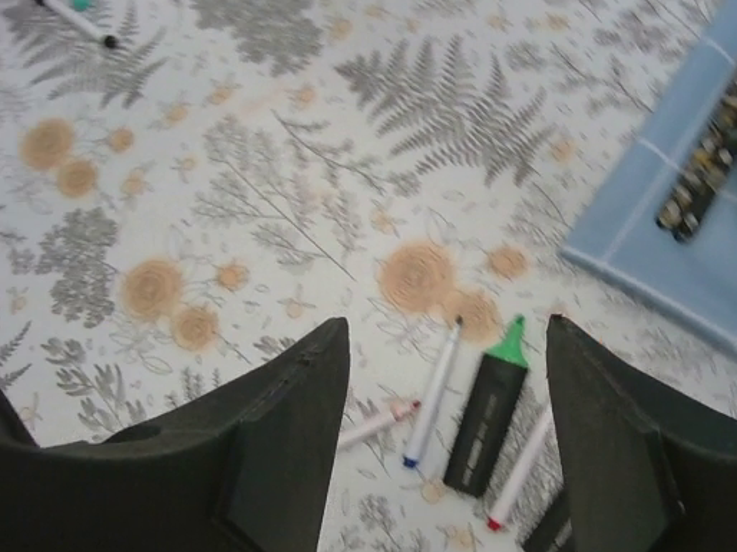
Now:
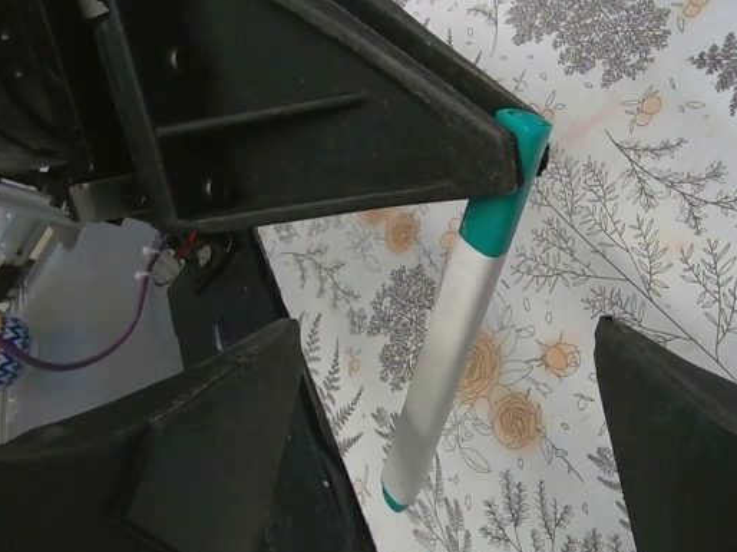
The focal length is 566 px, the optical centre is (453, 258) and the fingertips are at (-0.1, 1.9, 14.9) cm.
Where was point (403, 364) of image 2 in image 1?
[80, 296]
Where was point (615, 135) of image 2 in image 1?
[280, 113]
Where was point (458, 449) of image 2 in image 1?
[140, 360]
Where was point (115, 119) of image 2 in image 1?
out of view
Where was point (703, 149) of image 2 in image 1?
[340, 130]
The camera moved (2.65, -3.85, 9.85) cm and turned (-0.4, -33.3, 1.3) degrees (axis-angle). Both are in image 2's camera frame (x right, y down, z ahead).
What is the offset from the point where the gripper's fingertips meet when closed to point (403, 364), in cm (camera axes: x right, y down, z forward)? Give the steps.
Match in image 1: (80, 296)
Lens distortion: small
With the camera's turn undone = (80, 296) rotated by (0.4, 33.3, -1.3) degrees = (453, 290)
Parallax in y = 290 − 364 = -74 px
Pixels from centre = 290 − 258 = 32 px
Depth = (focal length × move down − pixels from centre × move ahead) ÷ parallax = (566 × (-3.85) − 32 × 9.85) ÷ (-74) = (-2179.1 − 315.2) ÷ (-74) = -2494.3 ÷ (-74) = 33.7 cm
Right of the camera = (x − centre x) × depth ÷ focal length = (403 − 453) × 33.7 ÷ 566 = -3.0 cm
Down from the camera = (y − centre y) × depth ÷ focal length = (364 − 258) × 33.7 ÷ 566 = 6.3 cm
Offset = (right, down, depth) − fingertips = (-3.0, 6.3, 33.7) − (-0.1, 1.9, 14.9) = (-2.9, 4.4, 18.8) cm
Is that point where the fingertips would close? no
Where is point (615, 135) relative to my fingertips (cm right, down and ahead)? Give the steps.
Match in image 1: (280, 113)
Lens distortion: small
With the camera's turn undone = (280, 113) rotated by (0.4, 33.3, -1.3) degrees = (615, 110)
Parallax in y = 110 − 135 = -25 px
Pixels from centre = 110 − 258 = -148 px
Depth = (focal length × move down − pixels from centre × move ahead) ÷ parallax = (566 × (-3.85) − (-148) × 9.85) ÷ (-25) = (-2179.1 − (-1457.8)) ÷ (-25) = -721.3 ÷ (-25) = 28.9 cm
Right of the camera = (x − centre x) × depth ÷ focal length = (615 − 453) × 28.9 ÷ 566 = 8.3 cm
Down from the camera = (y − centre y) × depth ÷ focal length = (135 − 258) × 28.9 ÷ 566 = -6.3 cm
Offset = (right, down, depth) − fingertips = (8.3, -6.3, 28.9) − (-0.1, 1.9, 14.9) = (8.4, -8.2, 14.0) cm
Is that point where the fingertips would close? no
